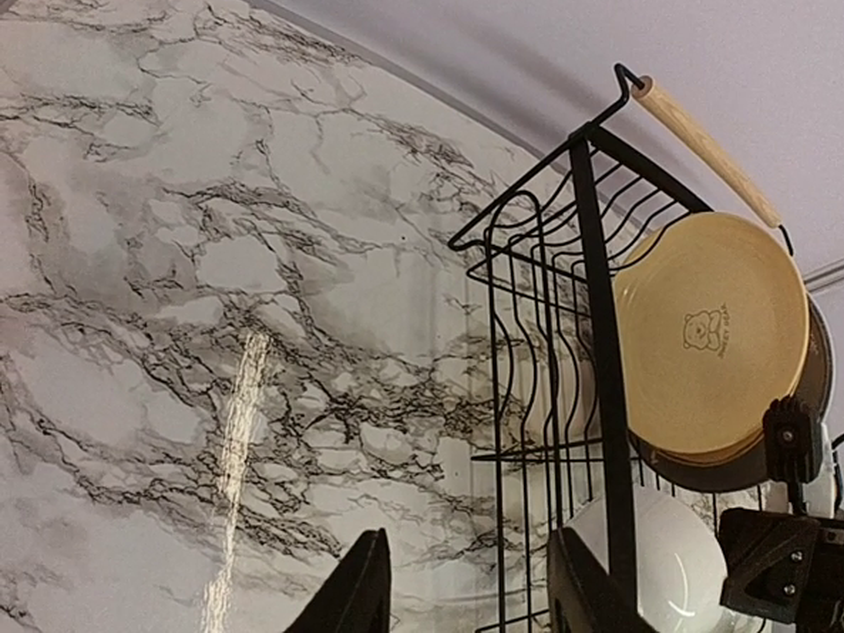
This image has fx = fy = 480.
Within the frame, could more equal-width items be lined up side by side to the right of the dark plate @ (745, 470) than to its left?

No

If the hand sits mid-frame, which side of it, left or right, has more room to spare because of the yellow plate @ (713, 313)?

Left

